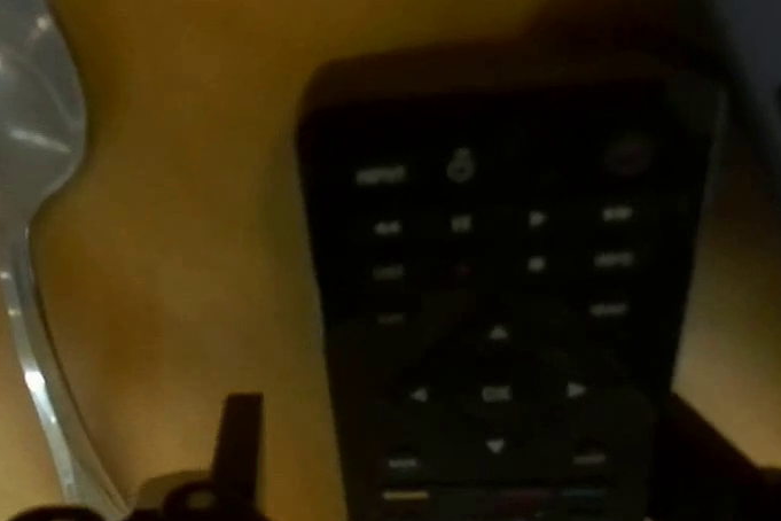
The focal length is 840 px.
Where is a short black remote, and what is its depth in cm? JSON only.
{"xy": [504, 202], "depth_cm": 11.7}
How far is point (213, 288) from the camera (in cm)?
16.2
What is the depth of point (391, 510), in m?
0.156
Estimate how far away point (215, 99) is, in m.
0.137
